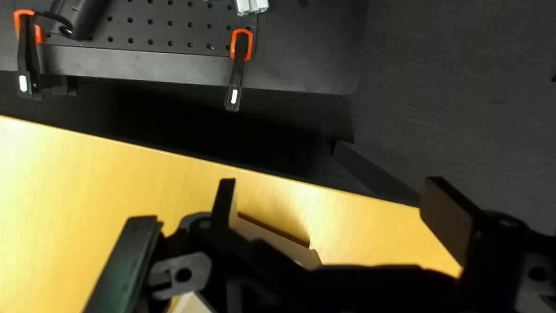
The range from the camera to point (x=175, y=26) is 0.413 metres.
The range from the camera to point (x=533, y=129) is 1.174 metres.
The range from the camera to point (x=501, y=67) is 1.117 metres.
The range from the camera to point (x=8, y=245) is 0.466 metres.
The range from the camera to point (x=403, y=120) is 1.114 metres.
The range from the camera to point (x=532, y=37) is 1.108 metres.
